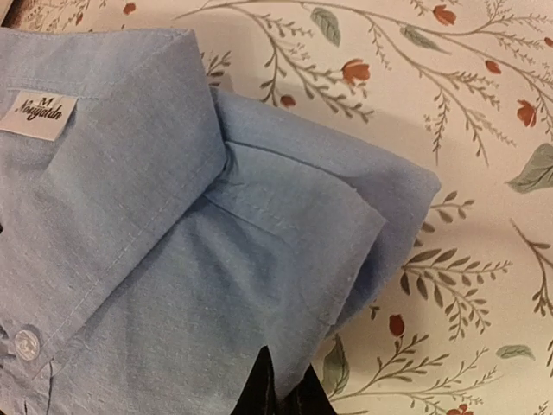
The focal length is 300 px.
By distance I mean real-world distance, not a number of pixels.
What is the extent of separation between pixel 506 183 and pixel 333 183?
0.07 metres

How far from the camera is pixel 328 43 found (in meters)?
0.11

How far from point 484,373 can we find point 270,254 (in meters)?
0.11

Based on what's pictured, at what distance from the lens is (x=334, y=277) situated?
0.09 metres

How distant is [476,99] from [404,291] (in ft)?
0.27

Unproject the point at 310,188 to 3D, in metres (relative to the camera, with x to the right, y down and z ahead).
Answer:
(0.011, -0.005, 0.095)

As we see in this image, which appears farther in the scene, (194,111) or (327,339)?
(327,339)

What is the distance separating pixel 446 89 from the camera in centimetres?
9.9

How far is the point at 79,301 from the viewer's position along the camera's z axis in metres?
0.08

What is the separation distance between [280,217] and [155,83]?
59mm

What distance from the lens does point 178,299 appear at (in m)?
0.09

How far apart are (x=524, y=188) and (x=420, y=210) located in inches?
1.98

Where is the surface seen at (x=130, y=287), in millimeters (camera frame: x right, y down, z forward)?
(-51, 28, 90)

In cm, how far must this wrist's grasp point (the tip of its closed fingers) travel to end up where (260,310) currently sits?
1.8

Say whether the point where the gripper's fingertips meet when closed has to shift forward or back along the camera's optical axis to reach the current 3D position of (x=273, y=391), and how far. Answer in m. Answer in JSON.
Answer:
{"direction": "back", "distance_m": 0.024}

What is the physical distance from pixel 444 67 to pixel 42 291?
17.9cm

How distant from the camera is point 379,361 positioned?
0.10 meters

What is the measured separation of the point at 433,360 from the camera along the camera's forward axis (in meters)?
0.10

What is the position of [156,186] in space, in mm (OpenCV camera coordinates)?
(-37, -6, 85)

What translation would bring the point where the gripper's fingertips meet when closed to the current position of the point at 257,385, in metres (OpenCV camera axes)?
(-0.007, -0.005, -0.025)

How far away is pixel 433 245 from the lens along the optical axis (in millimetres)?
100

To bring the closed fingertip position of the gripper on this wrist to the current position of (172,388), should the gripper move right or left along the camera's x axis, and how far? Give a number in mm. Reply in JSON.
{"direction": "left", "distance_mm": 41}

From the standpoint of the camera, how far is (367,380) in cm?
10.5
